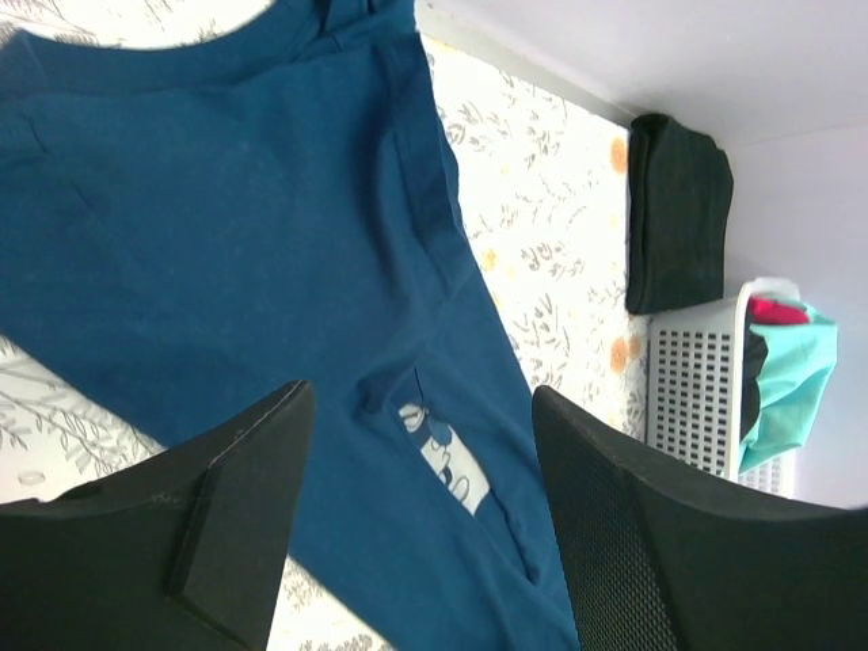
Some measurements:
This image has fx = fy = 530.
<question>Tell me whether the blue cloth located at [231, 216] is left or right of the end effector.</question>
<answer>left</answer>
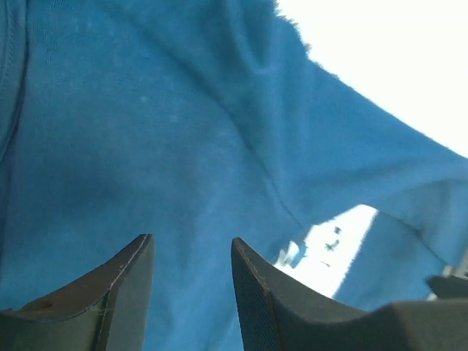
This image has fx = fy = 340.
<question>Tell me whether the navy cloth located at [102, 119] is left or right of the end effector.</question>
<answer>left</answer>
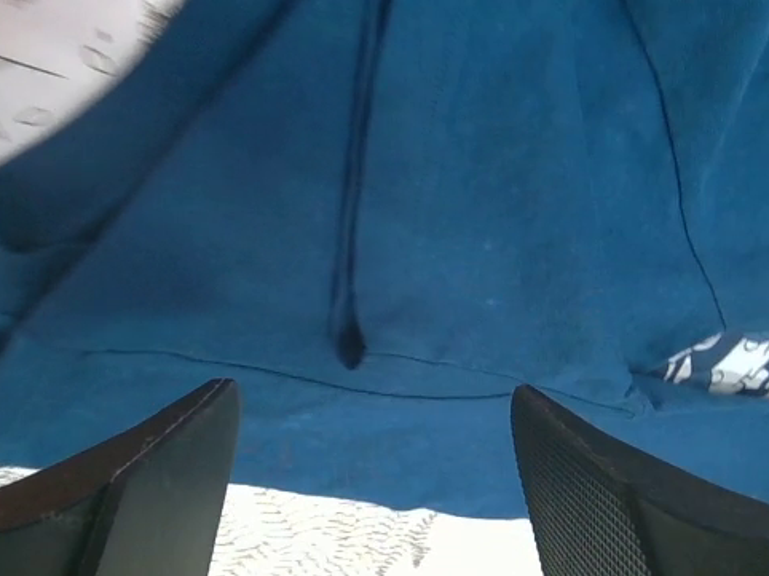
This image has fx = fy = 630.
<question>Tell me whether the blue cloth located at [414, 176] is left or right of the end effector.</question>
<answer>right</answer>
